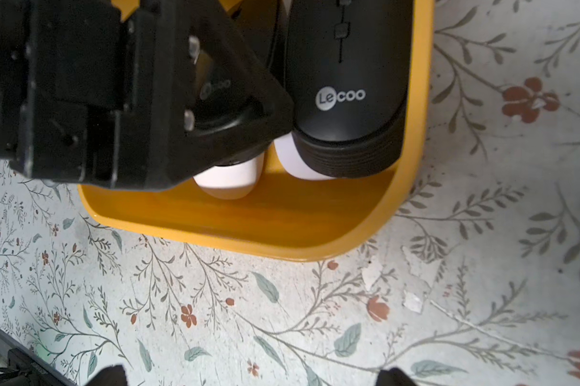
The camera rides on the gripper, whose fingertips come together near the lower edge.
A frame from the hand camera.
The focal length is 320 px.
**Question:** Seen from my wrist camera, is the black mouse at x=349, y=30 above or below my line, and how far? Answer in a sentence.
**Answer:** I'd say 8.7 cm up.

**Question:** lateral delta fingertips to the black mouse at x=349, y=30
Tell me briefly.
**Answer:** Probably 4.0 cm to the right.

**Question:** Could you estimate how far the black mouse at x=349, y=30 is from the camera? Answer in a sentence.
**Answer:** It's roughly 13.9 cm from the lens.

